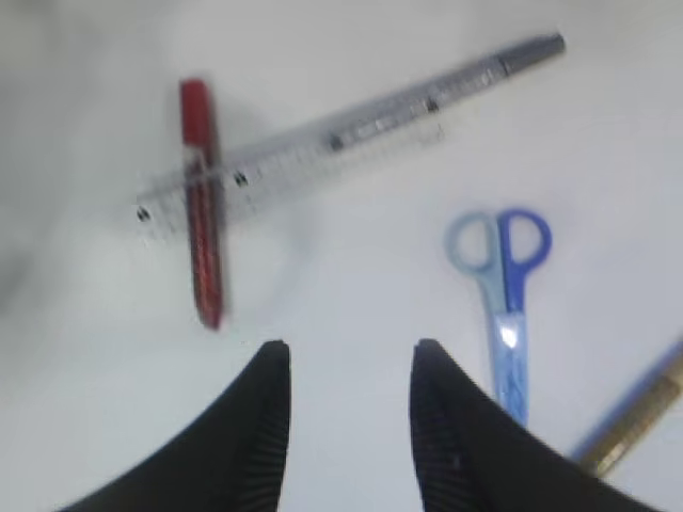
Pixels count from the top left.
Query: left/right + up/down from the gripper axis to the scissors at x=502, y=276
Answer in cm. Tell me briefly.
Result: It's 7.9 centimetres right and 4.3 centimetres down.
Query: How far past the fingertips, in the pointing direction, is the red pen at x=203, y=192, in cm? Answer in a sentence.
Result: Ignoring sideways offset, the red pen at x=203, y=192 is ahead of the fingertips along the approach axis by 15.2 centimetres.
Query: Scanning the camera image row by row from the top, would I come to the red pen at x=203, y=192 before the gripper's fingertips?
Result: Yes.
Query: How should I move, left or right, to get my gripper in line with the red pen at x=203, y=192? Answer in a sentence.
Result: Measured against the claw, the red pen at x=203, y=192 lies left.
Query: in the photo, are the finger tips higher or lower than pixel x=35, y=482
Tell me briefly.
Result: In the photo, the finger tips appear higher than pixel x=35, y=482.
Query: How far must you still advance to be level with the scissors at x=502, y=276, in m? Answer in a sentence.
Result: The scissors at x=502, y=276 lies ahead of the gripper tips, along the gripper axis, by 0.146 metres.
